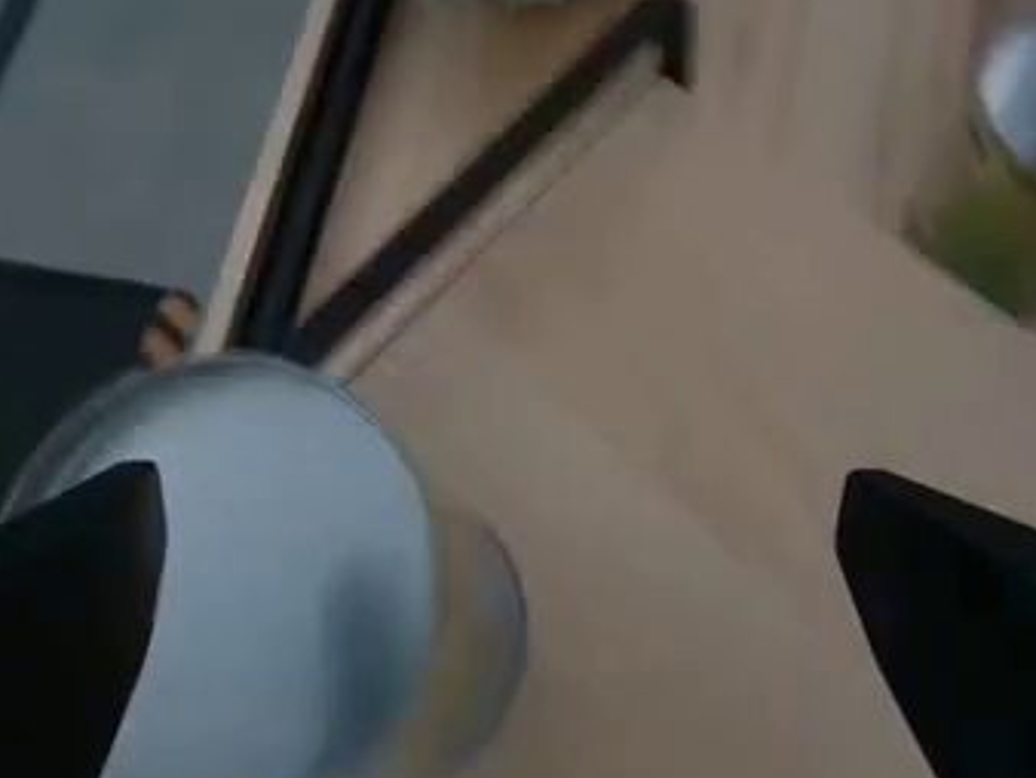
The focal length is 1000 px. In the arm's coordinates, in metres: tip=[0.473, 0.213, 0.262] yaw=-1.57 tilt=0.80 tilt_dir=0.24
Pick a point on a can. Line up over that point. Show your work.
Can: pixel (338, 641)
Where the gripper would land: (616, 656)
Gap right in the image ≈ -0.028 m
Gap up in the image ≈ -0.009 m
Image right, in the arm's axes = (cos(yaw), sin(yaw)) = (cos(-1.57), sin(-1.57)) = (0.001, -1.000)
Image up, in the arm's axes = (-sin(yaw), cos(yaw)) = (1.000, 0.001)
Move = gap right · image right + gap up · image up = -0.028 · (0.001, -1.000) + (-0.009) · (1.000, 0.001) = (-0.009, 0.028) m
Target = tip + move = (0.473, 0.213) + (-0.009, 0.028) = (0.464, 0.241) m
Length of the move = √((-0.009)² + 0.028²) = 0.029 m
Lined up already (within 0.02 m)? 0.029 ≥ 0.02, so no
